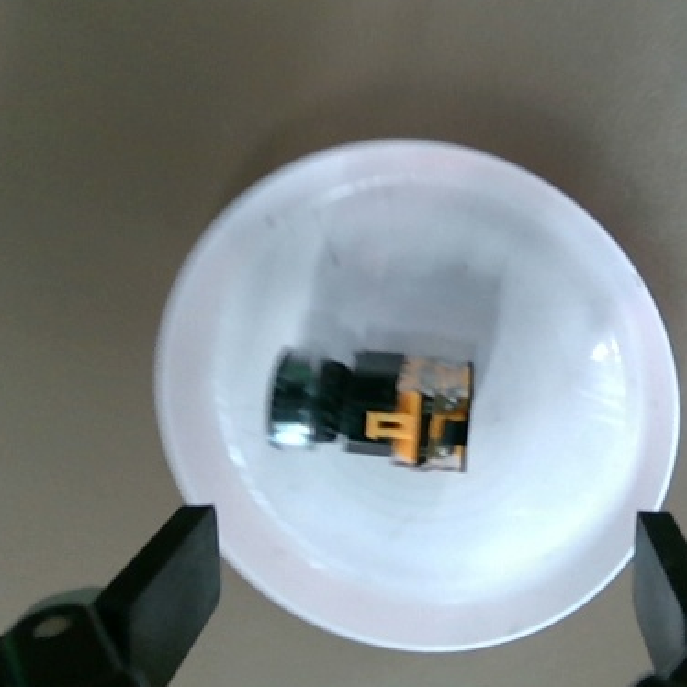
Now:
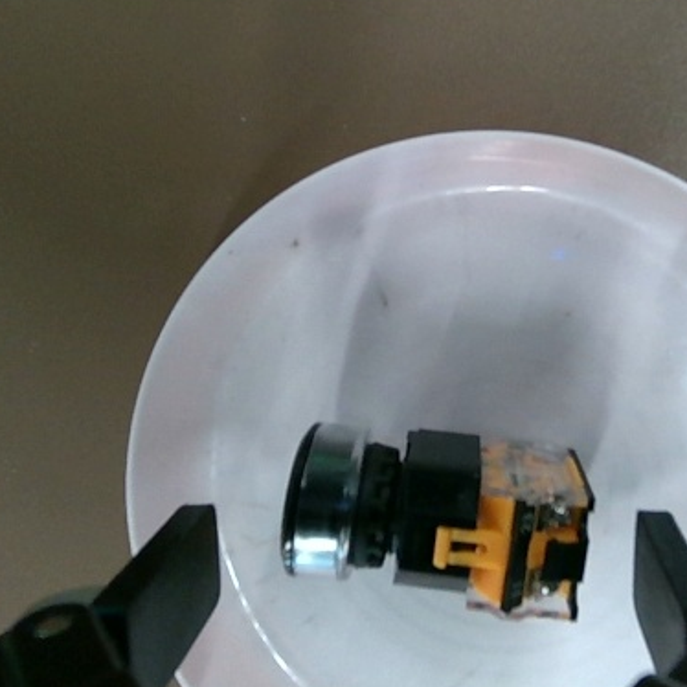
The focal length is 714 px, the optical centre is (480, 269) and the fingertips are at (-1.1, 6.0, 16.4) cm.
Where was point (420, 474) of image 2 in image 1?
[358, 378]
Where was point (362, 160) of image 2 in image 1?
[313, 163]
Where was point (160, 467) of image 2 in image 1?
[180, 386]
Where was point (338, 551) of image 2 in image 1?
[305, 431]
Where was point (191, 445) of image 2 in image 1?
[202, 368]
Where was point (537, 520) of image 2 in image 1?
[435, 406]
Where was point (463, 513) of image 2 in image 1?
[385, 403]
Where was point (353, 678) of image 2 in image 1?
[328, 527]
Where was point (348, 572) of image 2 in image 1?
[313, 445]
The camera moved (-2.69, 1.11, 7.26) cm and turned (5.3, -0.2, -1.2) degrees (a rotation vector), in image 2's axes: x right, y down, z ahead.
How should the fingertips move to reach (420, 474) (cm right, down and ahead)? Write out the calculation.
In image 1: (358, 378)
Lens distortion: small
Without the rotation = (358, 378) rotated by (-5.3, 0.2, 1.2) degrees = (355, 444)
Disparity in x = 355 − 420 = -65 px
Pixels from centre = 355 − 480 = -125 px
Depth = (focal length × move right − pixels from centre × move ahead) ÷ disparity = (714 × (-2.69) − (-125) × 7.26) ÷ (-65) = (-1920.66 − (-907.5)) ÷ (-65) = -1013.16 ÷ (-65) = 15.6 cm
Right of the camera = (x − centre x) × depth ÷ focal length = (420 − 480) × 15.6 ÷ 714 = -1.3 cm
Down from the camera = (y − centre y) × depth ÷ focal length = (474 − 269) × 15.6 ÷ 714 = 4.5 cm
From the fingertips = (right, down, depth) − fingertips = (-1.3, 4.5, 15.6) − (-1.1, 6.0, 16.4) = (-0.2, -1.5, -0.8) cm
Would closing now pinch that exact spot? maybe
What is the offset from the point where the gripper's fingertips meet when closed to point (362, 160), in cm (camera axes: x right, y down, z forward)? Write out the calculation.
In image 1: (313, 163)
Lens distortion: small
Without the rotation = (313, 163) rotated by (-5.3, 0.2, 1.2) degrees = (319, 226)
Disparity in y = 226 − 160 = 66 px
Pixels from centre = 226 − 269 = -43 px
Depth = (focal length × move down − pixels from centre × move ahead) ÷ disparity = (714 × 1.11 − (-43) × 7.26) ÷ 66 = (792.54 − (-312.18)) ÷ 66 = 1104.72 ÷ 66 = 16.7 cm
Right of the camera = (x − centre x) × depth ÷ focal length = (362 − 480) × 16.7 ÷ 714 = -2.8 cm
Down from the camera = (y − centre y) × depth ÷ focal length = (160 − 269) × 16.7 ÷ 714 = -2.5 cm
From the fingertips = (right, down, depth) − fingertips = (-2.8, -2.5, 16.7) − (-1.1, 6.0, 16.4) = (-1.7, -8.5, 0.3) cm
Would closing now pinch that exact spot? no
